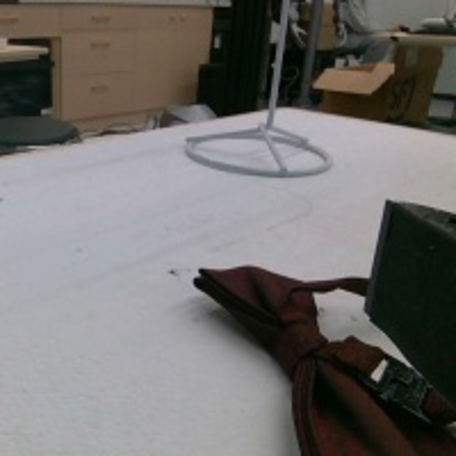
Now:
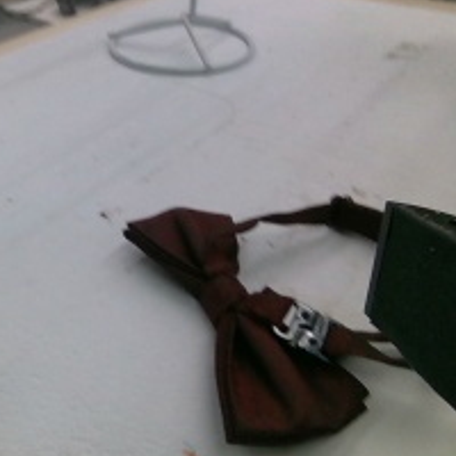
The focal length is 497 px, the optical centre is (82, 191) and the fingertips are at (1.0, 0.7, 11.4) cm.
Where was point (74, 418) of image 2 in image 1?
[128, 442]
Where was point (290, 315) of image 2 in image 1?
[381, 369]
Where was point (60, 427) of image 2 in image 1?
[112, 448]
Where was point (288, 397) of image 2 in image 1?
[382, 444]
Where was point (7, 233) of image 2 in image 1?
[74, 275]
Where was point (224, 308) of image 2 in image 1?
[303, 354]
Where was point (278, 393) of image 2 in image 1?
[369, 440]
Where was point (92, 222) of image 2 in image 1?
[160, 276]
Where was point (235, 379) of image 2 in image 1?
[317, 423]
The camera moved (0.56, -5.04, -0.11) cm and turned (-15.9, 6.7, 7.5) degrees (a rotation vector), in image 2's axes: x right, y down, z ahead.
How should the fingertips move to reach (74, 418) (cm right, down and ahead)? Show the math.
Match in image 1: (128, 442)
Lens distortion: small
With the camera's turn undone = (128, 442) rotated by (15.9, -6.7, -7.5) degrees = (89, 282)
Disparity in y = 282 - 418 = -136 px
Pixels from centre = 282 - 191 = 91 px
Depth = (focal length · move down - pixels from centre · move ahead) / disparity = (497 · (-5.04) - 91 · (-0.11)) / (-136) = (-2504.88 - (-10.01)) / (-136) = -2494.87 / (-136) = 18.3 cm
Right of the camera = (x - centre x) · depth / focal length = (74 - 82) · 18.3 / 497 = -0.3 cm
Down from the camera = (y - centre y) · depth / focal length = (418 - 191) · 18.3 / 497 = 8.4 cm
From the fingertips = (right, down, depth) - fingertips = (-0.3, 8.4, 18.3) - (1.0, 0.7, 11.4) = (-1.3, 7.7, 6.9) cm
Between the fingers? no
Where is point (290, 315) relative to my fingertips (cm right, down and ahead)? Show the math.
Match in image 1: (381, 369)
Lens distortion: small
With the camera's turn undone = (381, 369) rotated by (15.9, -6.7, -7.5) degrees = (305, 186)
Disparity in y = 186 - 315 = -129 px
Pixels from centre = 186 - 191 = -5 px
Depth = (focal length · move down - pixels from centre · move ahead) / disparity = (497 · (-5.04) - (-5) · (-0.11)) / (-129) = (-2504.88 - 0.55) / (-129) = -2505.43 / (-129) = 19.4 cm
Right of the camera = (x - centre x) · depth / focal length = (290 - 82) · 19.4 / 497 = 8.1 cm
Down from the camera = (y - centre y) · depth / focal length = (315 - 191) · 19.4 / 497 = 4.8 cm
From the fingertips = (right, down, depth) - fingertips = (8.1, 4.8, 19.4) - (1.0, 0.7, 11.4) = (7.1, 4.1, 8.0) cm
Between the fingers? no
